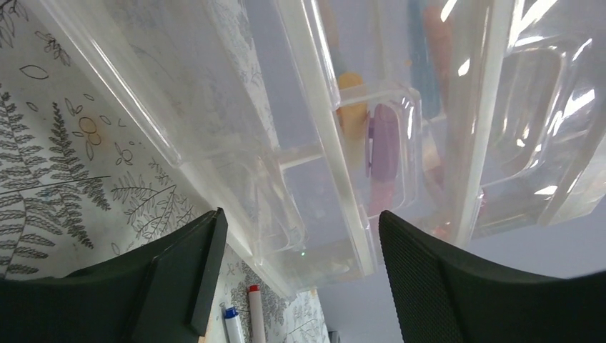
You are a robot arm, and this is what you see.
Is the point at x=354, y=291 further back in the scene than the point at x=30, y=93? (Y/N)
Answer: Y
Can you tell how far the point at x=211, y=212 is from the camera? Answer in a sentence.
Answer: Judging by eye, the point at x=211, y=212 is 5.3in from the camera.
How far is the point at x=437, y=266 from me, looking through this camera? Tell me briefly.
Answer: The point at x=437, y=266 appears at a camera distance of 3.2in.
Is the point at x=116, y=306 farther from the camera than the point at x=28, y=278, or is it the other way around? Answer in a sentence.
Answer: Seen from the camera, of the point at x=116, y=306 and the point at x=28, y=278 the further one is the point at x=28, y=278.
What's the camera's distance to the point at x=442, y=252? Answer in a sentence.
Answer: The estimated depth of the point at x=442, y=252 from the camera is 3.5in.
